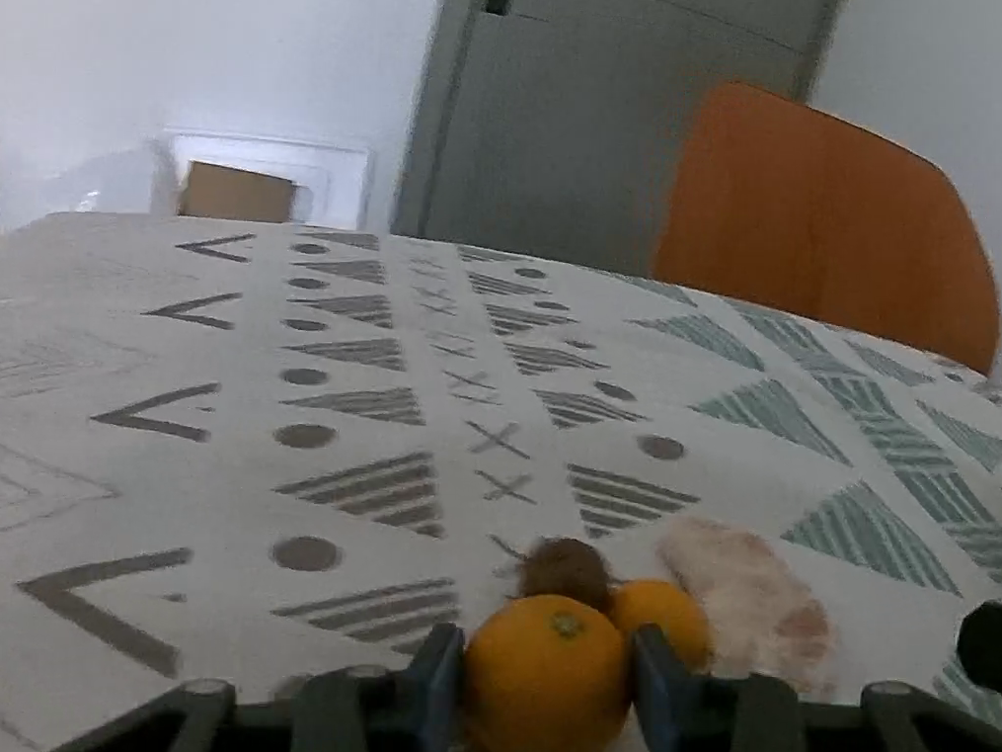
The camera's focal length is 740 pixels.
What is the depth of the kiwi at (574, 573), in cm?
19.3
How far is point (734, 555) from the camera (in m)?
0.219
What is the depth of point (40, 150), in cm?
124.5
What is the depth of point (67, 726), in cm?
12.4
